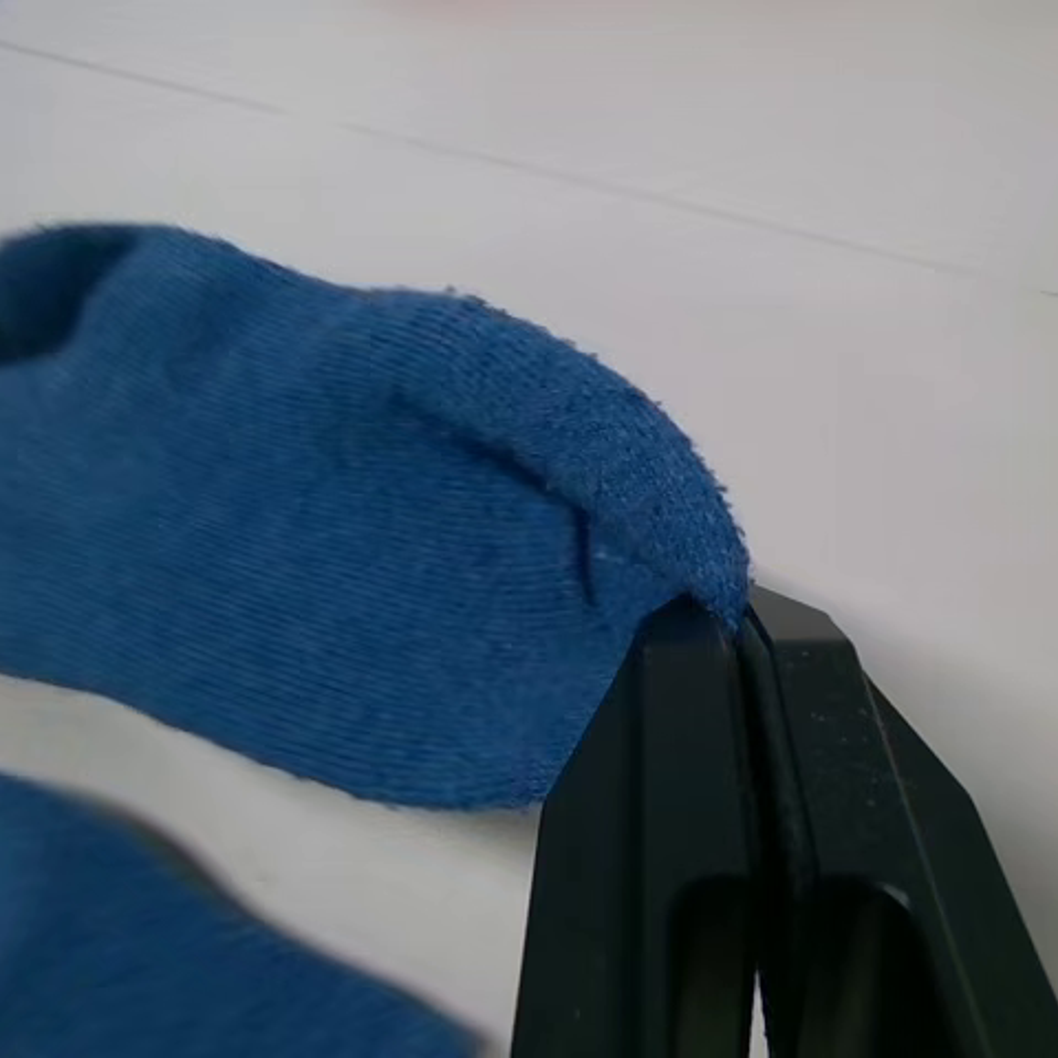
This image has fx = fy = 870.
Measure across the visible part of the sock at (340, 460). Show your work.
True size: about 7.4 cm
Opposite edges: (270, 764), (380, 291)
Apparent size = sqrt((380 - 270)^2 + (764 - 291)^2) = 486 px
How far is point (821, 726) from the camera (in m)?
0.066
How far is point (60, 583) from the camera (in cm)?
13.7
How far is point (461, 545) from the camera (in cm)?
11.0
